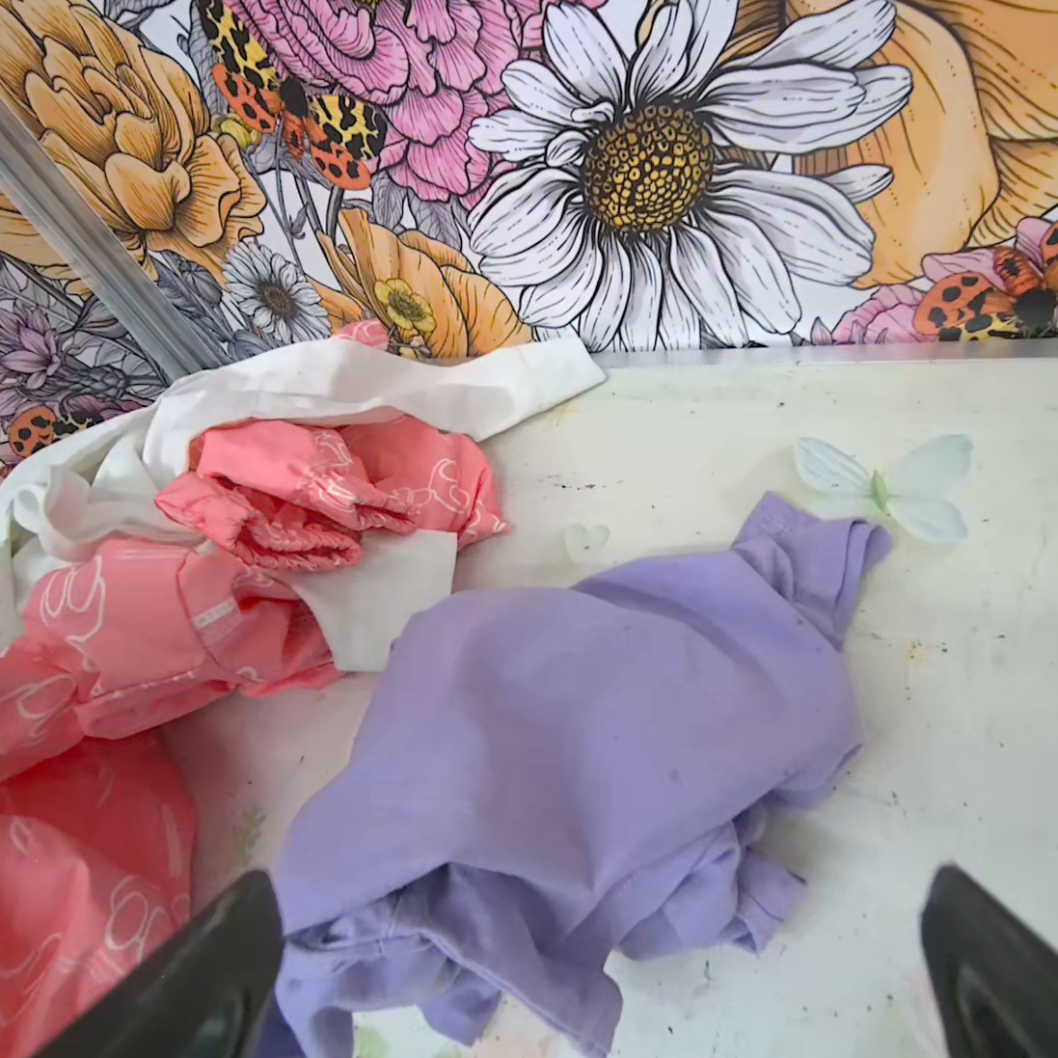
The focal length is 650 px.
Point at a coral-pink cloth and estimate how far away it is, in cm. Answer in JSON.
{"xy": [285, 490], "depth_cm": 34.8}
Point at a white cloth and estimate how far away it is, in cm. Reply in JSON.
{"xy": [80, 490], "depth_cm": 35.4}
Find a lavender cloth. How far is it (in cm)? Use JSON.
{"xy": [594, 727], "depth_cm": 26.4}
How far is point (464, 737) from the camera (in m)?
0.235
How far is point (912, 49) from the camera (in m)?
0.357
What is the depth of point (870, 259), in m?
0.450
